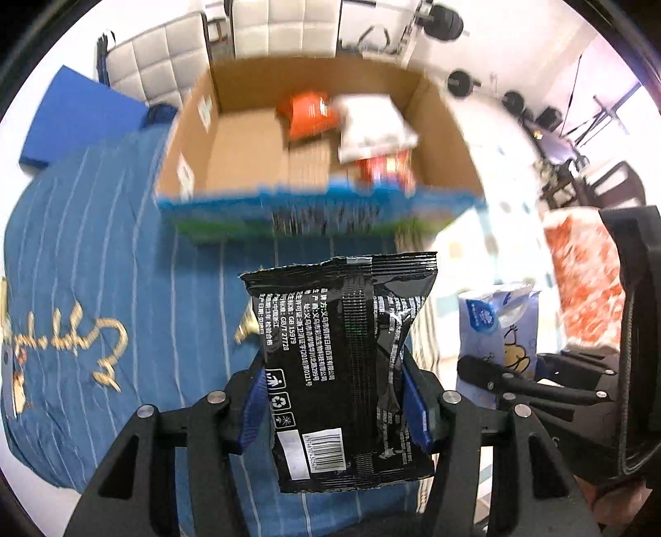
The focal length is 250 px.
Which is at less depth: the white packet at [372, 124] or the black packet at [343, 331]? Answer in JSON.
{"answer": "black packet"}
Which is at less depth: the orange packet at [306, 112] or the spot at [184, 157]? Answer in JSON.
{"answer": "spot at [184, 157]"}
Which is at less depth: the spot at [521, 143] or the open cardboard box at [231, 145]? Answer in JSON.
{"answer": "open cardboard box at [231, 145]"}
Which is at less depth: the spot at [222, 350] or the red packet at [384, 167]? Answer in JSON.
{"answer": "spot at [222, 350]"}
Which is at less depth: the spot at [395, 238] or the spot at [396, 217]? Answer in JSON.
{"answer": "spot at [396, 217]"}
What's the camera depth reading for the spot at [518, 117]? I need it in inches. Answer in JSON.
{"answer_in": 64.8}
What distance separates the red packet at [384, 167] from the white packet at [372, 124]? I need it in inches. Answer in JSON.
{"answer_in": 2.7}
